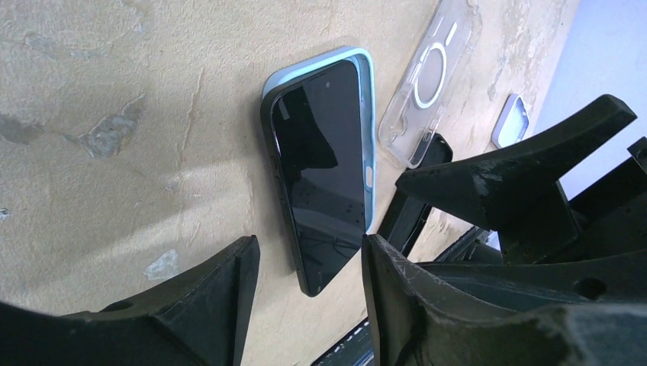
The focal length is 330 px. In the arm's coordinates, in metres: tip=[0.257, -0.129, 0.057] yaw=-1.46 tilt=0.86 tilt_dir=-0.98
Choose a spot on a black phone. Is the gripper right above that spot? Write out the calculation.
Black phone: pixel (310, 122)
Where the gripper would land: (244, 200)
Offset right in the picture: about 0.041 m
Offset up in the picture: about 0.039 m
Picture right, in the arm's axes = (cos(yaw), sin(yaw)) = (cos(-1.46), sin(-1.46)) = (0.111, -0.994)
Picture up, in the arm's axes = (-sin(yaw), cos(yaw)) = (0.994, 0.111)
Move = offset right * picture right + offset up * picture up = 0.041 * (0.111, -0.994) + 0.039 * (0.994, 0.111) = (0.043, -0.036) m
Goal = tip + move = (0.257, -0.129) + (0.043, -0.036) = (0.300, -0.165) m
Length of the move = sqrt(0.043^2 + (-0.036)^2) = 0.056 m
Lined up (within 0.02 m)? 0.056 >= 0.02, so no
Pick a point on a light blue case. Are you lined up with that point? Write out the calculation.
Light blue case: pixel (351, 53)
Where the gripper would land: (244, 200)
Offset right in the picture: about 0.076 m
Offset up in the picture: about 0.072 m
Picture right, in the arm's axes = (cos(yaw), sin(yaw)) = (cos(-1.46), sin(-1.46)) = (0.111, -0.994)
Picture up, in the arm's axes = (-sin(yaw), cos(yaw)) = (0.994, 0.111)
Move = offset right * picture right + offset up * picture up = 0.076 * (0.111, -0.994) + 0.072 * (0.994, 0.111) = (0.080, -0.068) m
Goal = tip + move = (0.257, -0.129) + (0.080, -0.068) = (0.337, -0.197) m
Length of the move = sqrt(0.080^2 + (-0.068)^2) = 0.105 m
Lined up (within 0.02 m)? 0.105 >= 0.02, so no
